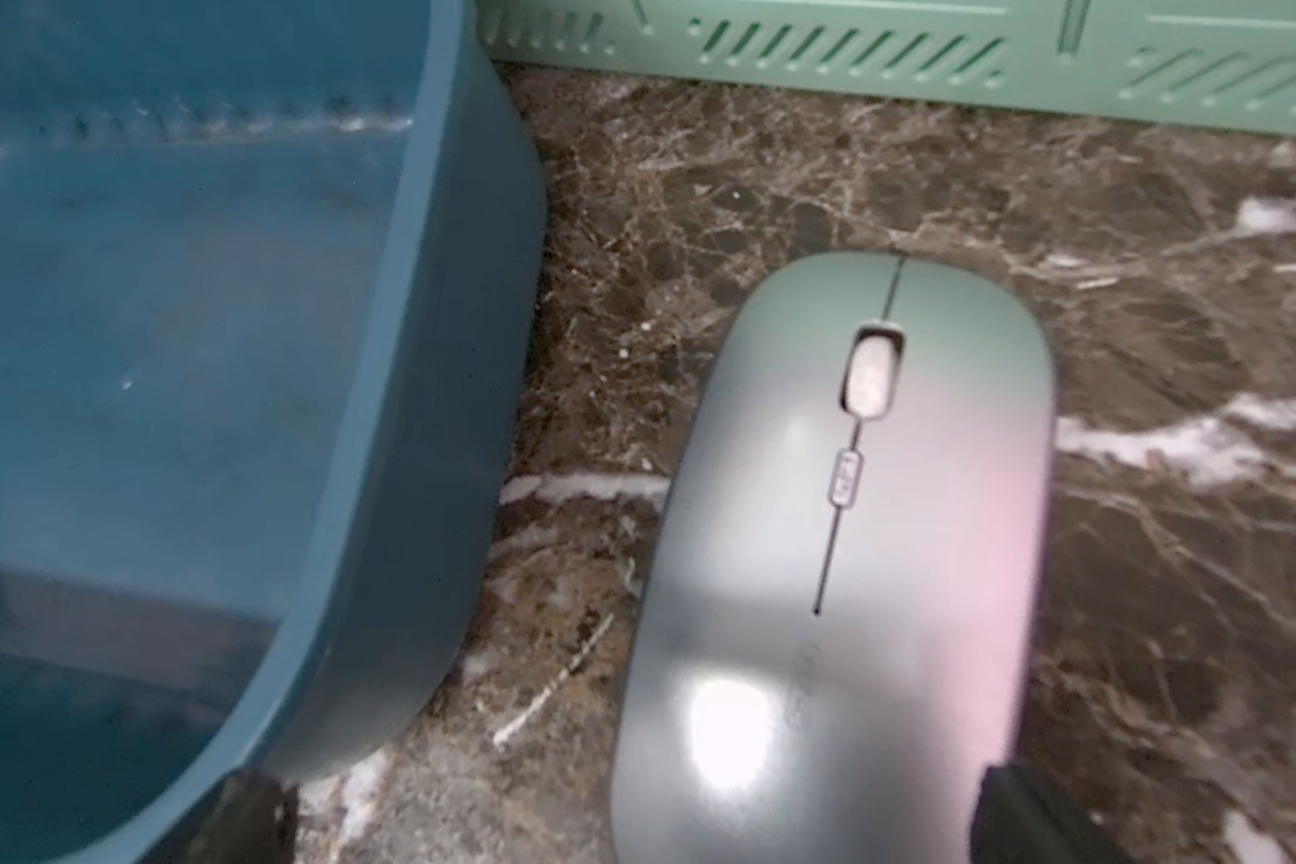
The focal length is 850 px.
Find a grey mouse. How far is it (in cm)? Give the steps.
Position in the image: (845, 598)
Endpoints: (645, 592), (1025, 674)
Span in the image = sqrt((1025 - 645)^2 + (674 - 592)^2) = 389 px
Actual span ≈ 5.6 cm
Distance = focal length * actual span / span in the image = 850 * 5.6 / 389 = 12.2 cm
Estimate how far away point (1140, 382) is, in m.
0.145
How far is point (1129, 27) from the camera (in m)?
0.139
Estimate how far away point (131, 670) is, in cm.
18.9
